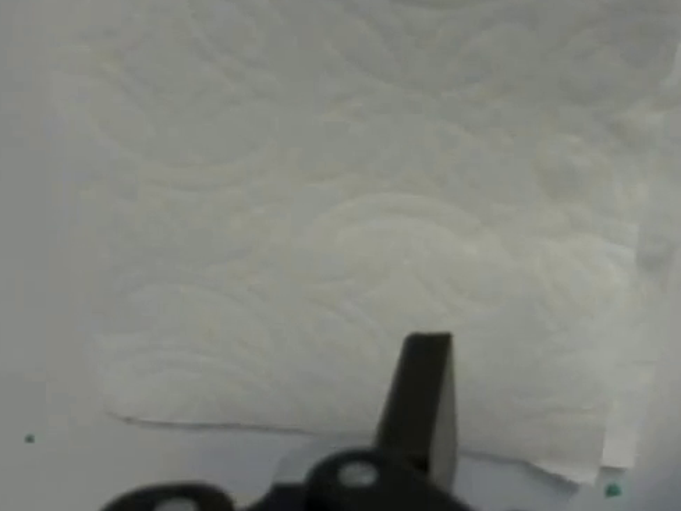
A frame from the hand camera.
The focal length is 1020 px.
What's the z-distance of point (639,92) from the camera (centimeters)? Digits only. 21.9
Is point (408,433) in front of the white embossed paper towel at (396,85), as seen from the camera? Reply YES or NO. YES
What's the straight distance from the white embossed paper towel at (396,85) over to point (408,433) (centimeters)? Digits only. 12.1
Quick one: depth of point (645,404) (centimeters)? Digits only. 26.1
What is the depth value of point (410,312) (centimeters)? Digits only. 26.2
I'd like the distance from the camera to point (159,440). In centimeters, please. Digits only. 30.4
